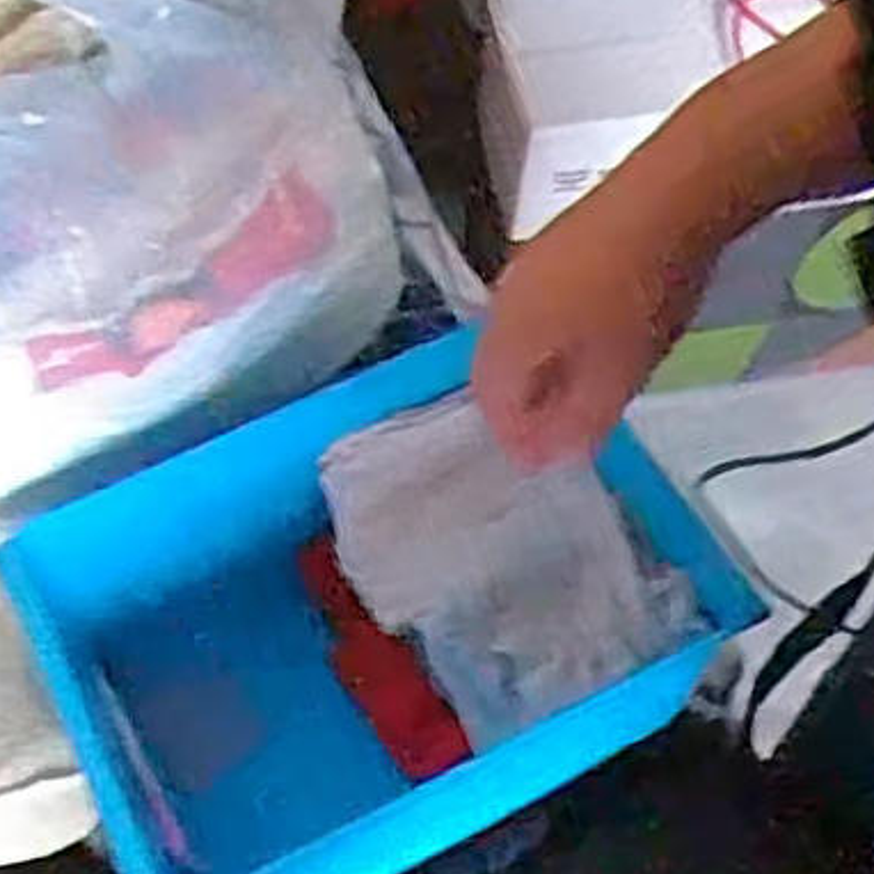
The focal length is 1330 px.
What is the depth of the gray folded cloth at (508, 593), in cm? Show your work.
Edge pixels: (390, 420), (598, 692)
Real span ≈ 15.4 cm
Span in pixels = sqrt((598 - 390)^2 + (692 - 420)^2) = 342 px
Depth = focal length * real span / span in pixels = 1330 * 15.4 / 342 = 59.9 cm
